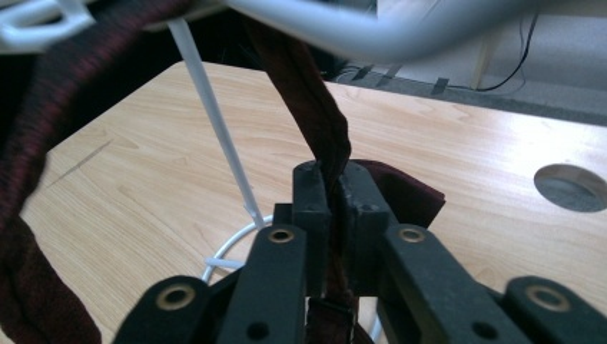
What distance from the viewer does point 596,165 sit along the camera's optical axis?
0.250 meters

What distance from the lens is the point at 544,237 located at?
0.218 metres

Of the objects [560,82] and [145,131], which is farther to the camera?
[560,82]

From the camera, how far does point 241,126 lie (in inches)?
14.50

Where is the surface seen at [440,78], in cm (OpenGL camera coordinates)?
(65.8, 44.8, -148.5)

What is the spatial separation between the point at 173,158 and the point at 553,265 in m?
0.351

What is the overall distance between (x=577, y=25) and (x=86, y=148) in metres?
2.154

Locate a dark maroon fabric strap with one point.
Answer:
[315,122]

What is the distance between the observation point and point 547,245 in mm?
214

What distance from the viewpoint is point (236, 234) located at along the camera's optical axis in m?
0.259

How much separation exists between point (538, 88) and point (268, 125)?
143.6 centimetres

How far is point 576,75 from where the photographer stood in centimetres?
131.7

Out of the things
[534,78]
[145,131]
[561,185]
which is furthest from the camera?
[534,78]

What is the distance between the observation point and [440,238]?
0.758 feet

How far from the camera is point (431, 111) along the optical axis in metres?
0.329

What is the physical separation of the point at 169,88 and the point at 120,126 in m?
0.094

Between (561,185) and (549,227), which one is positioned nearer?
(549,227)

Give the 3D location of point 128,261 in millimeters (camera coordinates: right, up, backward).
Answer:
(-149, -77, -264)
